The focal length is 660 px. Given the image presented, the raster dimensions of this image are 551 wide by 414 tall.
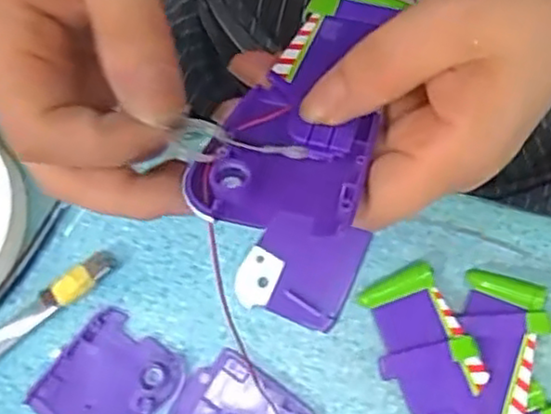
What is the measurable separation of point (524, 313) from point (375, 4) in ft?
0.515

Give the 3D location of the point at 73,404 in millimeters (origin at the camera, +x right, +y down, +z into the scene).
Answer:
(-90, 89, 328)

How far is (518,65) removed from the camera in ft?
0.644

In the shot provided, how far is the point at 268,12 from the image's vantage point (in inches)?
13.68

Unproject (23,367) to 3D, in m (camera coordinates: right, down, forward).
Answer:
(-0.116, 0.074, 0.339)

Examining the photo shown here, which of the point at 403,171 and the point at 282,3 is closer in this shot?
the point at 403,171

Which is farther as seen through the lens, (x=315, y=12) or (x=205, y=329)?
(x=205, y=329)

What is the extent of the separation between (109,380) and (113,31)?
0.601 ft

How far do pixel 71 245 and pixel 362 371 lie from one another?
0.511 feet

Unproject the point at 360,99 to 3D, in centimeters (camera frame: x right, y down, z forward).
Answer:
(2.8, -3.5, 21.2)

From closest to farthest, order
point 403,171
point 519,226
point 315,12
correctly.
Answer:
point 403,171 → point 315,12 → point 519,226

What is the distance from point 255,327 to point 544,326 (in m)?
0.137

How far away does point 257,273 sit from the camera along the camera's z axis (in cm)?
32.8

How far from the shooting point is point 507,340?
0.297 metres

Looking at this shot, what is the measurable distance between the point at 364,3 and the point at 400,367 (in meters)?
0.163

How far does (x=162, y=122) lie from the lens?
0.203m

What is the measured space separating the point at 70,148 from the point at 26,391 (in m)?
0.180

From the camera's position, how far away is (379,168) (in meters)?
0.209

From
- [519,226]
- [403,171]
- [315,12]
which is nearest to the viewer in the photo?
[403,171]

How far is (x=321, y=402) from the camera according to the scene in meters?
0.316

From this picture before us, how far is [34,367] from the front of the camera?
33.8 centimetres

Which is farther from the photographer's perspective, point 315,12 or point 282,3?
point 282,3

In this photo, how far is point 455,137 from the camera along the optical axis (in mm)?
196
